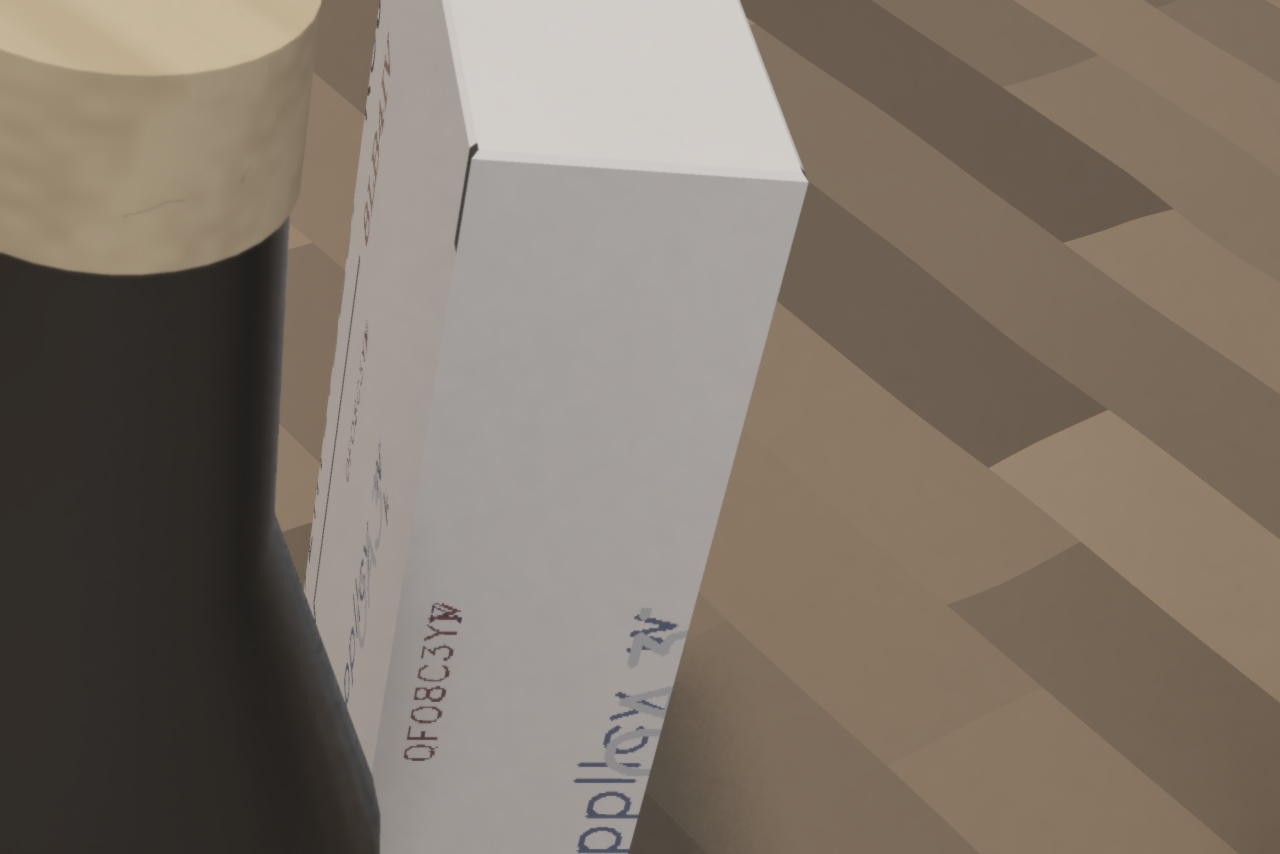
> distance the spot at (737,142) and the spot at (227,146)
(Unit: cm) Return JSON.
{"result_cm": 12.0}
> Is the separation between the spot at (668,551) and the camera under 13 cm? Return JSON.
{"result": false}
> In this picture, how far from the camera is the spot at (175,133) in cm? Return JSON.
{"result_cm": 16.7}
> Looking at this photo, what's the depth of the spot at (737,142) in cm? Return JSON.
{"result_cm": 28.2}
> The spot at (436,827): how much farther than the spot at (227,146) in cm? Return JSON.
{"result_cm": 17.2}
